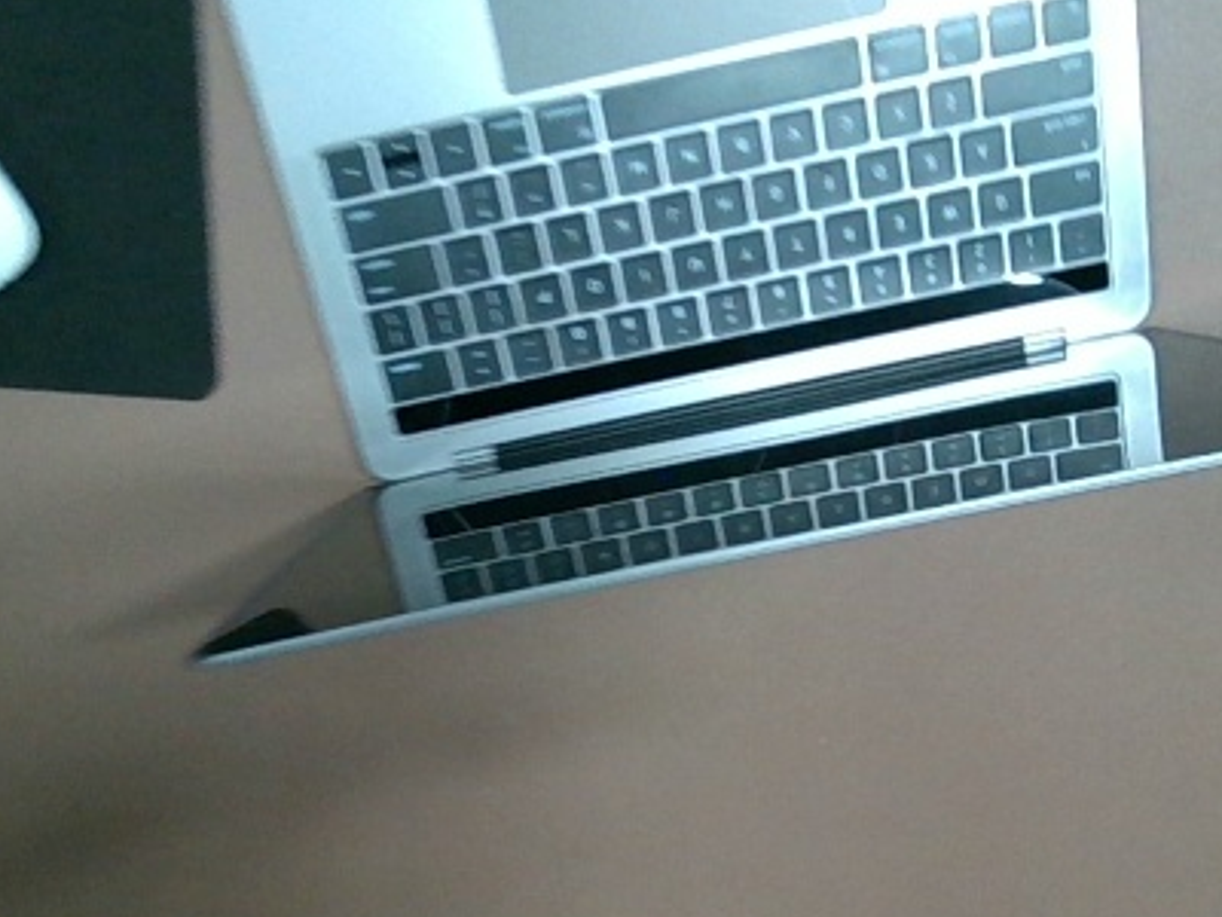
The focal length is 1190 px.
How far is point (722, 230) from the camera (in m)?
0.428
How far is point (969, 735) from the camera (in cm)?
51.0
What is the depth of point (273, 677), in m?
0.488
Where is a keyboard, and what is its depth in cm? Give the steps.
Location: (914, 163)
Edges: (360, 287), (1099, 136)
Apparent span = √((1099 - 360)² + (287 - 136)²) = 754 px
Physical span ≈ 27.1 cm
Depth = focal length × physical span / apparent span = 1190 × 27.1 / 754 = 42.8 cm
